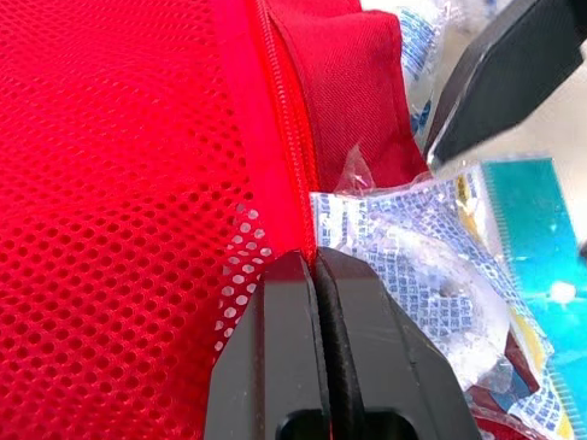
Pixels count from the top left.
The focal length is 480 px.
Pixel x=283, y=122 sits 11.5 centimeters from the camera.
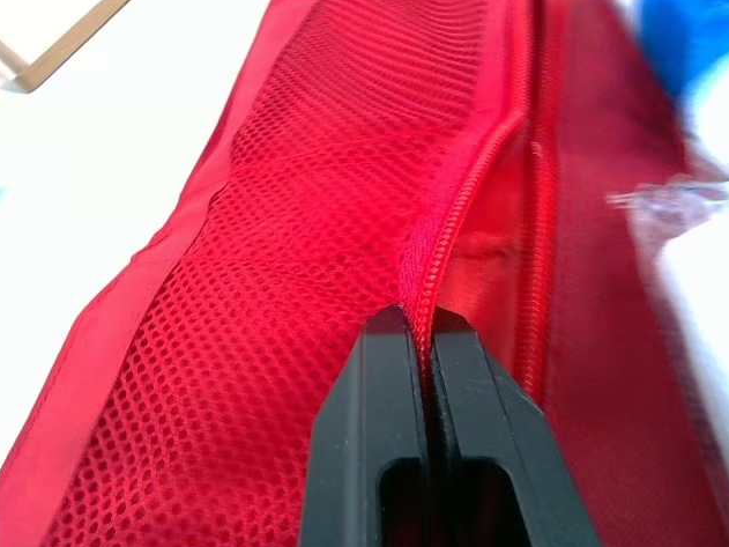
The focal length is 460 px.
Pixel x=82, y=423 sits 11.3 centimeters from the camera.
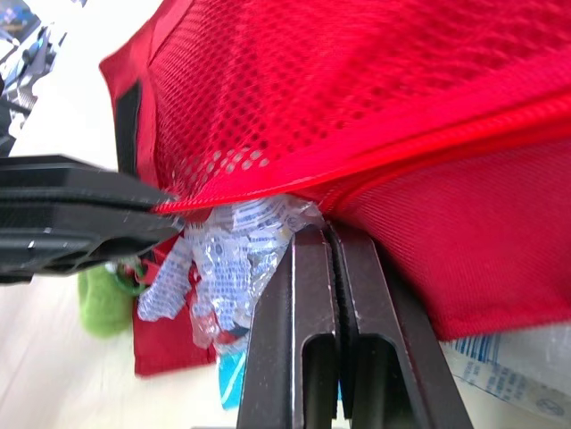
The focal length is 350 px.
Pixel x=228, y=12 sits 12.5 centimeters from the camera.
